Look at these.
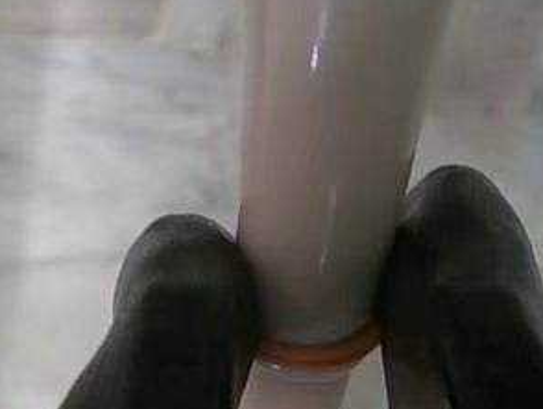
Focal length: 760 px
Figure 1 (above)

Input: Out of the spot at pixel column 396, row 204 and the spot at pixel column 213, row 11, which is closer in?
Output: Closer: the spot at pixel column 396, row 204
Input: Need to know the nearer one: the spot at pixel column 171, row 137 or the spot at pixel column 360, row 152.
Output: the spot at pixel column 360, row 152
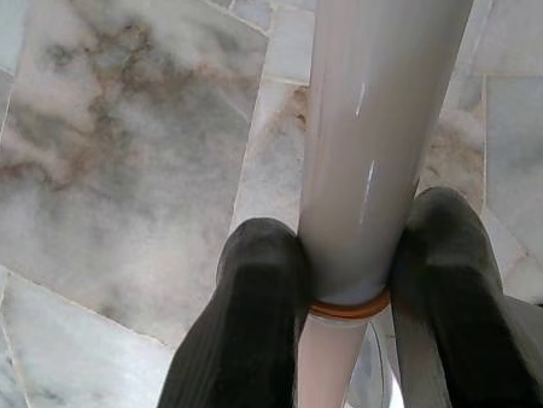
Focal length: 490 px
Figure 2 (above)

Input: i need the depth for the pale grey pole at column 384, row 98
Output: About 7.1 cm from the camera.
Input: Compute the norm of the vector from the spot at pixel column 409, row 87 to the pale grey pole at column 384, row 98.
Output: Roughly 0.4 cm.
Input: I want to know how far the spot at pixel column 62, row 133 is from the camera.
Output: The camera is 67.3 cm from the spot at pixel column 62, row 133.
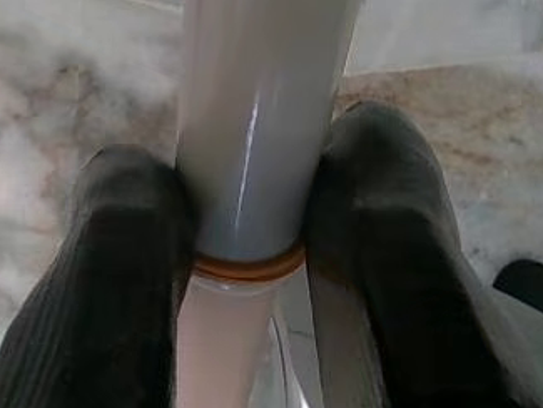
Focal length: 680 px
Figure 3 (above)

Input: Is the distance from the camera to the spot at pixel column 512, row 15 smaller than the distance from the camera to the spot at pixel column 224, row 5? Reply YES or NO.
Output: NO
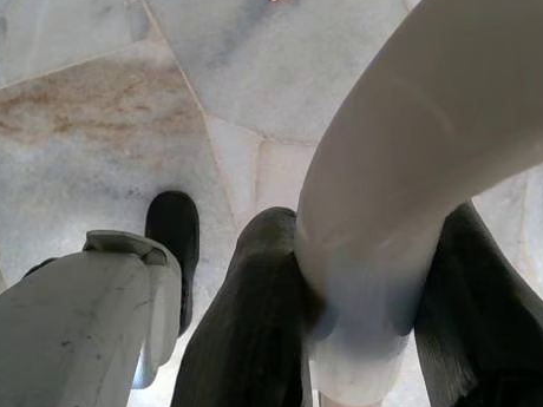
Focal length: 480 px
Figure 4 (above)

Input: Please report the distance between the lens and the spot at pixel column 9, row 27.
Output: The camera is 61.0 cm from the spot at pixel column 9, row 27.
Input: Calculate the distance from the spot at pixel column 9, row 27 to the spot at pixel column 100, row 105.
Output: It comes to 15.2 cm.
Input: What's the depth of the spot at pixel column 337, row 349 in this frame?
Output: Roughly 8.6 cm from the viewpoint.
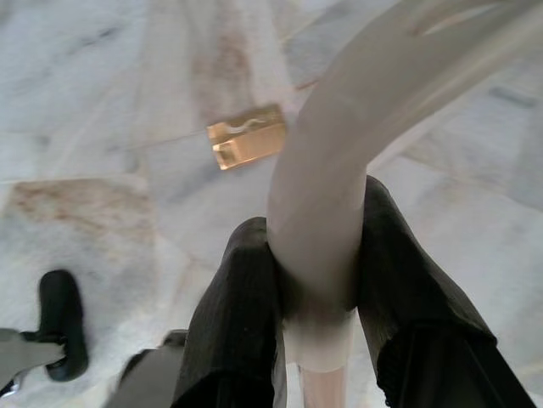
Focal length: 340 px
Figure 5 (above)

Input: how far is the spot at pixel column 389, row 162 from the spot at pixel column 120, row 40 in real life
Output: Close to 59.4 cm.
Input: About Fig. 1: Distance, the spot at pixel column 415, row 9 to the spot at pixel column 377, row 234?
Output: It's about 2.9 cm.
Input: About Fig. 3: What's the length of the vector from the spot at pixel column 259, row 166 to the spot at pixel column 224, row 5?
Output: About 2.3 cm.
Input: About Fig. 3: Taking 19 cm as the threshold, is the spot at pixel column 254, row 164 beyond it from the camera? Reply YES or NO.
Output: NO
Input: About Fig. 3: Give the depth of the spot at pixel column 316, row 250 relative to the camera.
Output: That's 9.7 cm.
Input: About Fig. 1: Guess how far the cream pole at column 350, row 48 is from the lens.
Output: Somewhere near 7.6 cm.
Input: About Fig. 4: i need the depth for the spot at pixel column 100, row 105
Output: It's 63.3 cm away.
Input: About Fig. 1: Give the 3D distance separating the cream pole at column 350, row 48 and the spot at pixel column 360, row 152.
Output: approx 1.3 cm
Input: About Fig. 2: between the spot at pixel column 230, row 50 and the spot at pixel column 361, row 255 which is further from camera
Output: The spot at pixel column 230, row 50 is further away.
